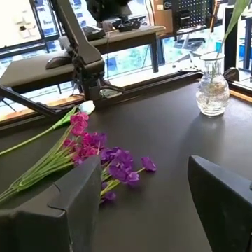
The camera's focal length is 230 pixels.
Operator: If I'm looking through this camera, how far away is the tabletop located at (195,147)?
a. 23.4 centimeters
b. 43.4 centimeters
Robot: b
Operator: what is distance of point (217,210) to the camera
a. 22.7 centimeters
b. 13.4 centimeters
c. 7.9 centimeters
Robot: c
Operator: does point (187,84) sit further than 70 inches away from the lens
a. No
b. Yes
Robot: a
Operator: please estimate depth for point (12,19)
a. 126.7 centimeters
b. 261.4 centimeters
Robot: b
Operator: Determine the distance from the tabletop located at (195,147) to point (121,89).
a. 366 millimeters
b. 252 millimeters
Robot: a
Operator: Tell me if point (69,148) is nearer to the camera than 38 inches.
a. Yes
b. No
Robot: a
